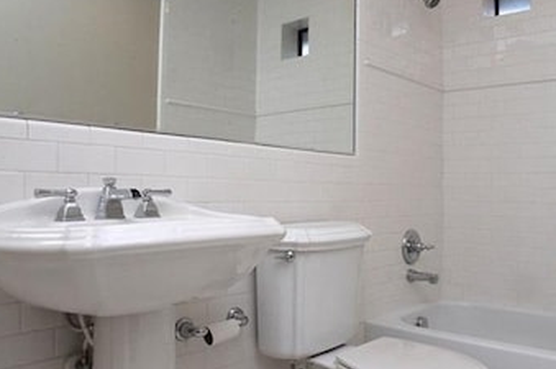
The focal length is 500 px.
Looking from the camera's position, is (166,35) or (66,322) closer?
(66,322)

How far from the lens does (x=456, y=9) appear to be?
2674 millimetres

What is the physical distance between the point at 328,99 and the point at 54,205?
49.4 inches

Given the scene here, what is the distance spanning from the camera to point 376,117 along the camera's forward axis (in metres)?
2.30

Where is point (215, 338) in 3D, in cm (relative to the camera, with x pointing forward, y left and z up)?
(152, 17, -45)

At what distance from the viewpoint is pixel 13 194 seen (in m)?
1.31

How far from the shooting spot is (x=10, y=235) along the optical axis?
102 centimetres

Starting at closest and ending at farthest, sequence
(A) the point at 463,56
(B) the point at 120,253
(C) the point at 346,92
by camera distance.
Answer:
(B) the point at 120,253, (C) the point at 346,92, (A) the point at 463,56

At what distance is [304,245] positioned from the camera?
1685mm

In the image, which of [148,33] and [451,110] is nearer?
[148,33]

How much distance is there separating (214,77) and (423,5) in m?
1.29

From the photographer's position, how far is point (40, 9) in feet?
5.20

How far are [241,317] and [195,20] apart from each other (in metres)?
1.13

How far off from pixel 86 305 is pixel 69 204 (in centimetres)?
34

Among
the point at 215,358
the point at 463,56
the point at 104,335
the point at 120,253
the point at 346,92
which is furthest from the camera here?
the point at 463,56

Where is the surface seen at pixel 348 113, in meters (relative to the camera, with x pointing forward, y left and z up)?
(2.22, -0.32, 0.32)

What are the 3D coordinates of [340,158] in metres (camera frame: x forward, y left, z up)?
(2.13, -0.27, 0.11)

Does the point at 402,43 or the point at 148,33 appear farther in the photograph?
the point at 402,43

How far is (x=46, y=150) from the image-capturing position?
1.37m

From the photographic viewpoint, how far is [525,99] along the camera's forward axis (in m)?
2.40

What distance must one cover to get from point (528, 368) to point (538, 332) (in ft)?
2.23

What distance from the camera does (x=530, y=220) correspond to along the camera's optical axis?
237 centimetres

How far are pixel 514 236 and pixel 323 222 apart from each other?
3.71 feet
